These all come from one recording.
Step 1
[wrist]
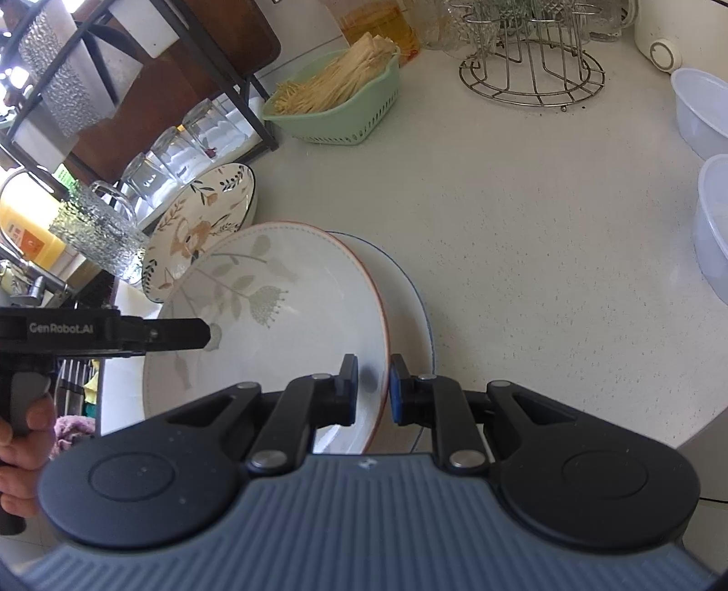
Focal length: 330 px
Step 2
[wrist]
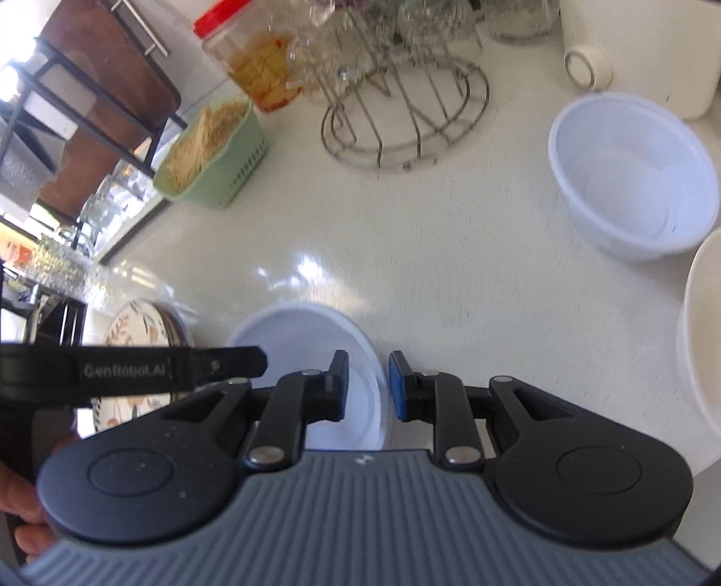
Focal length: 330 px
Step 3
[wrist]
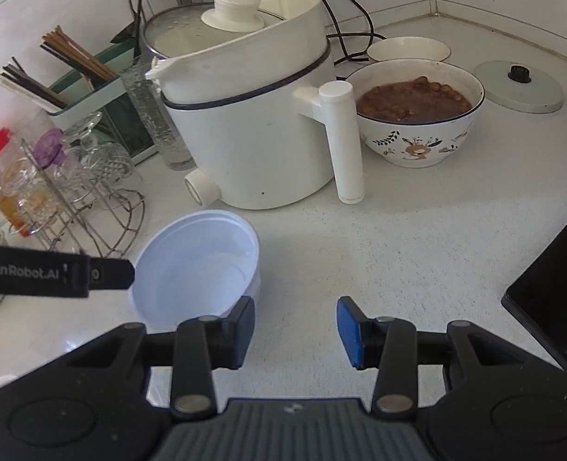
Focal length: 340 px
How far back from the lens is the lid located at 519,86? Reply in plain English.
Estimated at 36.1 cm.
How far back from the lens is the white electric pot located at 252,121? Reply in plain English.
Maybe 25.9 cm.
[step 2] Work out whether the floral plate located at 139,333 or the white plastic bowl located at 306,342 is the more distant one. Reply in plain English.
The floral plate is further.
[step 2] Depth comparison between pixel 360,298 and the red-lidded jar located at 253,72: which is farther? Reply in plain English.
The red-lidded jar located at 253,72 is farther.
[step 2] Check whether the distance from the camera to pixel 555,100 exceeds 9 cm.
yep
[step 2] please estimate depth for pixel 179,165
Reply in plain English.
Pixel 179,165 sits about 32.7 cm away.
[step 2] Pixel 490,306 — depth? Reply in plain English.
Close to 18.7 cm.
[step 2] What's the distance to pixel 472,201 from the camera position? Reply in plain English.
Its depth is about 21.7 cm.
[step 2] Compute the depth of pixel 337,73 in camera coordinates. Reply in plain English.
Looks like 25.9 cm.
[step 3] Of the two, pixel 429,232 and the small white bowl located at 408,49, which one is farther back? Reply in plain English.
The small white bowl located at 408,49 is further.
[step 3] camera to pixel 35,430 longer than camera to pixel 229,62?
nope
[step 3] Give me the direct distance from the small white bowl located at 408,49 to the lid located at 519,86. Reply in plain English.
16.9 cm
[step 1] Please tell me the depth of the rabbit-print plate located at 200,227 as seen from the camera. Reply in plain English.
Looks like 35.5 cm.
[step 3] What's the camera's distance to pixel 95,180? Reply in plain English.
Estimated at 36.4 cm.
